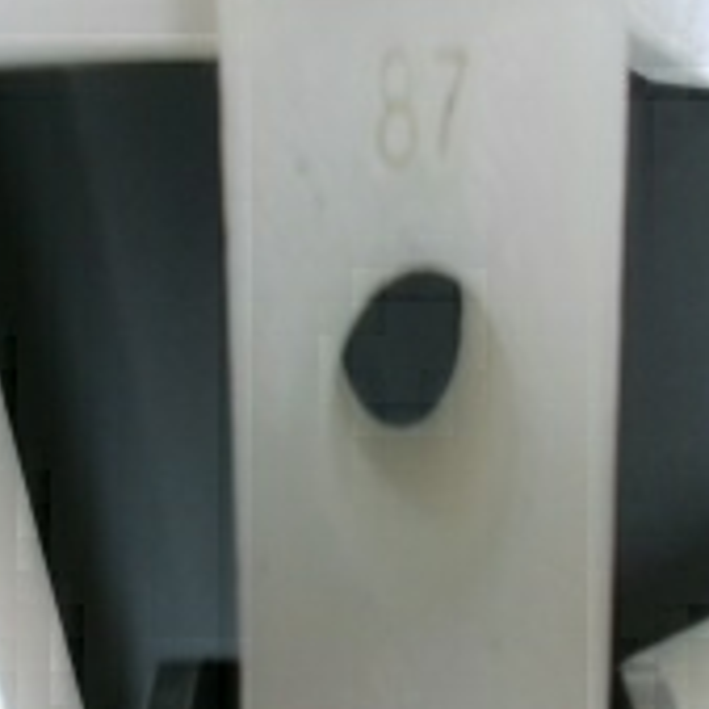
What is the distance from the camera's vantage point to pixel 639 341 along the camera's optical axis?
17.6 cm

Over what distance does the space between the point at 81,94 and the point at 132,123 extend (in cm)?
1.3

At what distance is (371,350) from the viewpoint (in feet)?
0.57

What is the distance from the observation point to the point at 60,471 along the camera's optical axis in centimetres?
17.8

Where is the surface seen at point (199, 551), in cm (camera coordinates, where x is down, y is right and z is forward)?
(3.0, -4.3, 18.2)

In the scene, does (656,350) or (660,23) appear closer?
(660,23)

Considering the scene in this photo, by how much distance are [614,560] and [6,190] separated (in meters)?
0.17

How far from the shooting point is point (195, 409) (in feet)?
0.58

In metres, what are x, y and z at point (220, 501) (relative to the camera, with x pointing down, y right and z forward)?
(0.022, -0.037, 0.180)

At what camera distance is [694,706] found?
0.16 meters

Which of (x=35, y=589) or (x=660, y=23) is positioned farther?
(x=35, y=589)

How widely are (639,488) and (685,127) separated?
55mm

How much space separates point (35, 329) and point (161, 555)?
0.05 meters

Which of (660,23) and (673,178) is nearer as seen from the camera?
(660,23)

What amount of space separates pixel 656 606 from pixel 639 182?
0.221ft

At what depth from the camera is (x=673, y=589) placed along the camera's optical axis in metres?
0.18

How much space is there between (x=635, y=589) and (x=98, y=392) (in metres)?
0.15

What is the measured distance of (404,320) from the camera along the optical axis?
6.84 inches

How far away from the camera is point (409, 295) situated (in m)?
0.17

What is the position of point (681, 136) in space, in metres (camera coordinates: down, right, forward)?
(-0.031, 0.083, 0.169)

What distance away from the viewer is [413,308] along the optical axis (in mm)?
173
